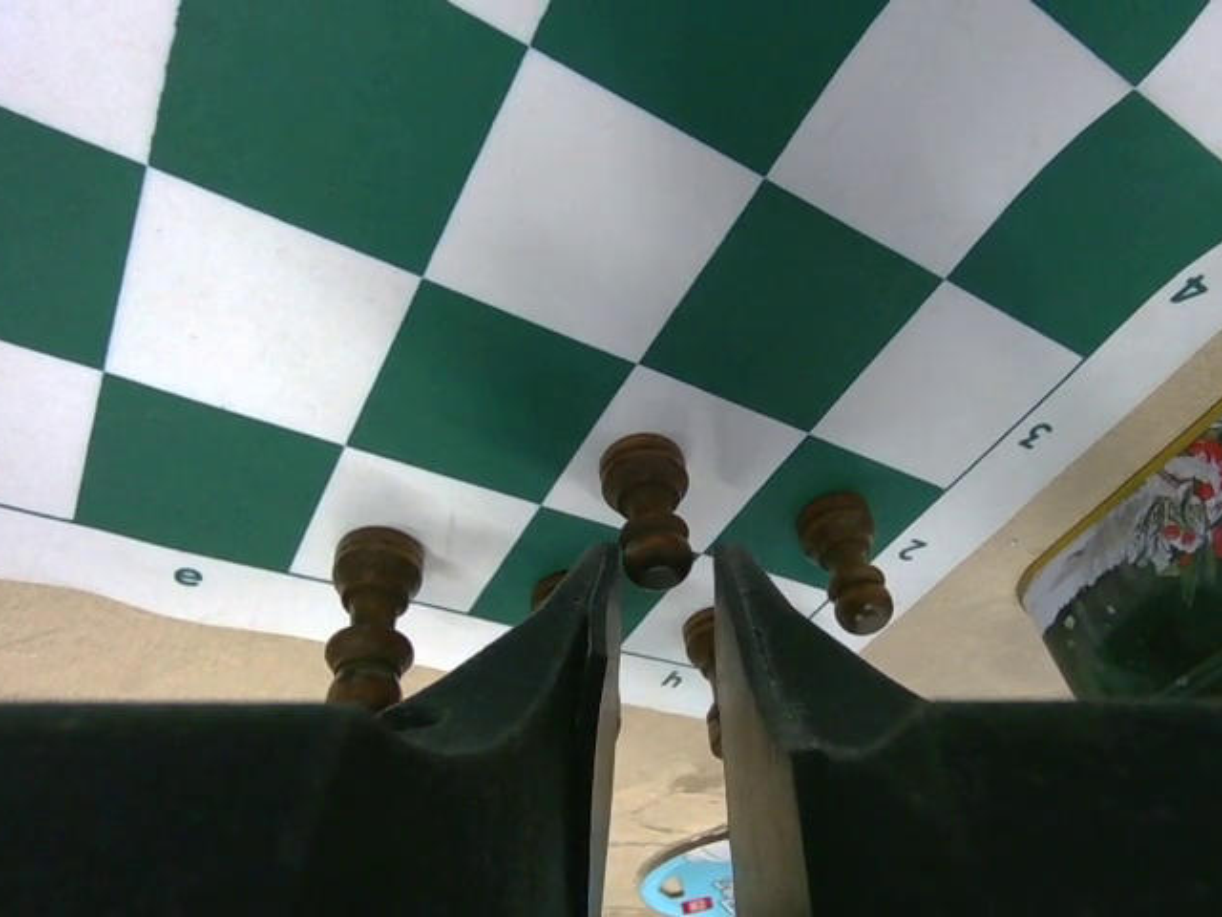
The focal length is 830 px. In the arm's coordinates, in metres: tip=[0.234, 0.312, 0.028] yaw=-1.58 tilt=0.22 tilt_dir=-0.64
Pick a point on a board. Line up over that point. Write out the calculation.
Board: at (62, 537)
Where the gripper would land: (667, 556)
Gap right in the image ≈ -0.109 m
Gap up in the image ≈ 0.003 m
Image right, in the arm's axes = (cos(yaw), sin(yaw)) = (cos(-1.58), sin(-1.58)) = (-0.009, -1.000)
Image up, in the arm's axes = (-sin(yaw), cos(yaw)) = (1.000, -0.009)
Move = gap right * image right + gap up * image up = -0.109 * (-0.009, -1.000) + 0.003 * (1.000, -0.009) = (0.004, 0.109) m
Target = tip + move = (0.234, 0.312) + (0.004, 0.109) = (0.238, 0.421) m
Distance to move = sqrt(0.004^2 + 0.109^2) = 0.109 m
Lined up already (within 0.02 m)? 0.109 >= 0.02, so no
